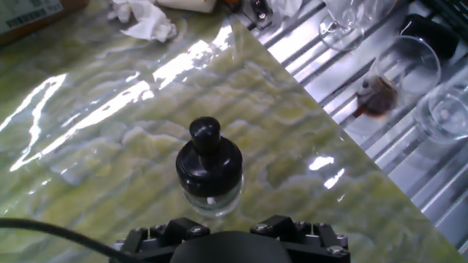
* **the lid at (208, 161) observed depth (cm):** 29.9
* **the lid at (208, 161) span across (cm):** 6.1
